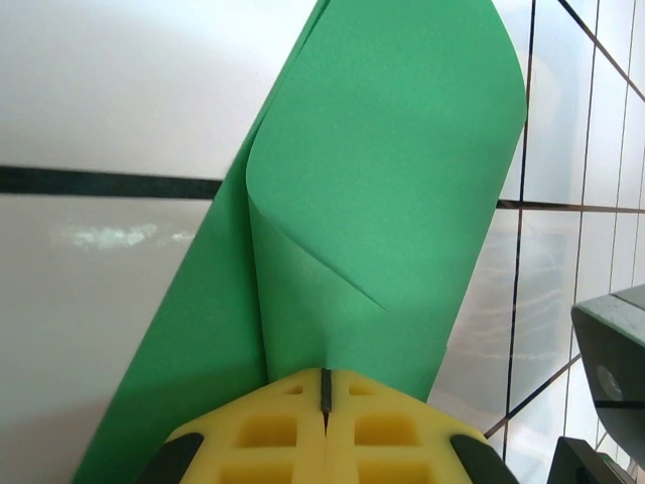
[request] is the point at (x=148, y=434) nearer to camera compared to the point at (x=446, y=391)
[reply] yes
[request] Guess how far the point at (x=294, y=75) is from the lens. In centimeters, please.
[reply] 8.6 cm
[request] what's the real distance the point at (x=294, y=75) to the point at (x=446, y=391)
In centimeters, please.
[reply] 11.9 cm
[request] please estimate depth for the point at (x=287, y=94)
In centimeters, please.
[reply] 8.5 cm
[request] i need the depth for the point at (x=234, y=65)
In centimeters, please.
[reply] 7.6 cm
